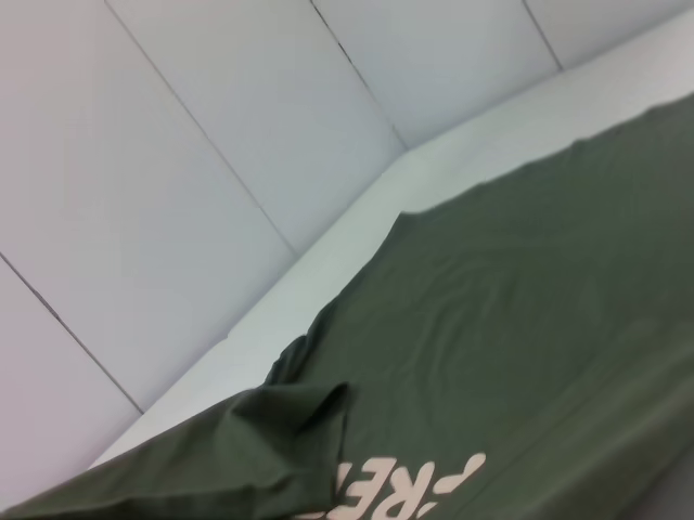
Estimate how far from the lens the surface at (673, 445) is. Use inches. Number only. 12
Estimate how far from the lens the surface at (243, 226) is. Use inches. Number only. 45
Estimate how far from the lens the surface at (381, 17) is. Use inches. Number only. 49
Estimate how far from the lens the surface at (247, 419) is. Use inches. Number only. 24
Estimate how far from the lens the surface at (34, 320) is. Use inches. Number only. 35
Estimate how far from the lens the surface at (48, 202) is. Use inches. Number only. 37
